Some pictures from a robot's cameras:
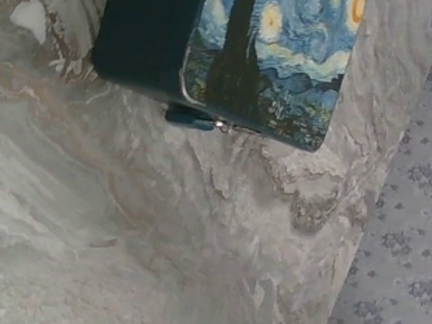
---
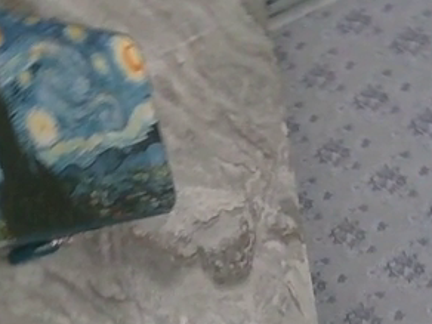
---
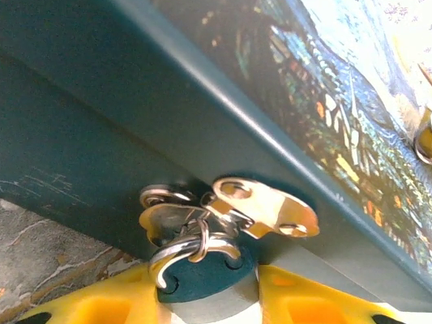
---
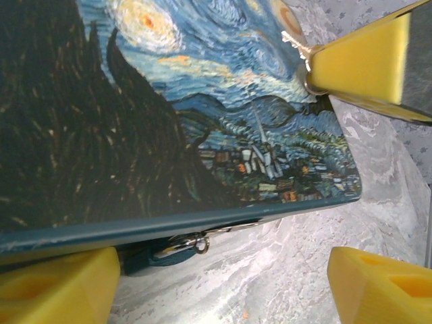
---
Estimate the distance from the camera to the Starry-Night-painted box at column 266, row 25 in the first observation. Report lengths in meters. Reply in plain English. I'd say 0.305 m.
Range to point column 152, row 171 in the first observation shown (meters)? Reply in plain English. 0.367 m from the camera.
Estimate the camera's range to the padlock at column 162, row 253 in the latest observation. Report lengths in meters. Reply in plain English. Close to 0.100 m.
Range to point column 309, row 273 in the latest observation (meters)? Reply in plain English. That's 0.198 m.
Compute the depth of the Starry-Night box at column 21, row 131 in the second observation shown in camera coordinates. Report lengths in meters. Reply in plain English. It's roughly 0.308 m from the lens.
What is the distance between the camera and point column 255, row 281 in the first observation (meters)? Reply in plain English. Approximately 0.520 m.
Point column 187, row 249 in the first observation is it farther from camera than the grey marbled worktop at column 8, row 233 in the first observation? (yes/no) yes
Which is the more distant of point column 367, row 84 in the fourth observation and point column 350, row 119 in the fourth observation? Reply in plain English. Point column 350, row 119 in the fourth observation, by depth.
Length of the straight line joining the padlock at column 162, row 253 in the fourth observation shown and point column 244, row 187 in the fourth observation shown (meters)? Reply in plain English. It's about 0.045 m.
